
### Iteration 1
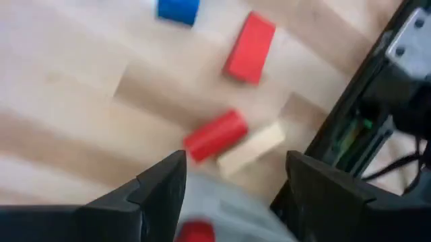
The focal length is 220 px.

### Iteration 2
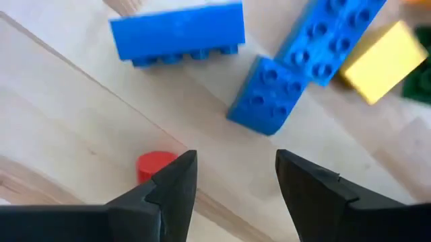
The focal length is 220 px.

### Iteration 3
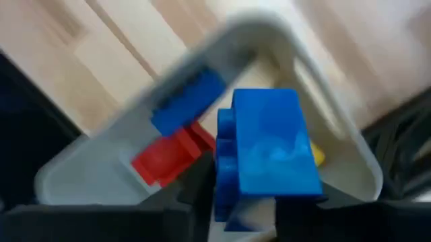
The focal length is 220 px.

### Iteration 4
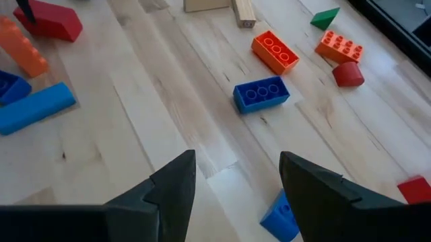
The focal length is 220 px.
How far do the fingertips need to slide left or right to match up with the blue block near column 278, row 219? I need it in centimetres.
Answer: right 4.8
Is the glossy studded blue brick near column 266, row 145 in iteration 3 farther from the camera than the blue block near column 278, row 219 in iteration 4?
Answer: No
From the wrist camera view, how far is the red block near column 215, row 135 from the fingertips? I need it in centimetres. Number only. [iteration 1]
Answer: 10.1
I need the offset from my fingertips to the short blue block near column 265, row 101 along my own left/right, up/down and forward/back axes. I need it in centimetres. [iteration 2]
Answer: right 1.7; up 2.1; forward 3.4
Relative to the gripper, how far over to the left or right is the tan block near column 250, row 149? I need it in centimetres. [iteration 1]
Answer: right 2.3
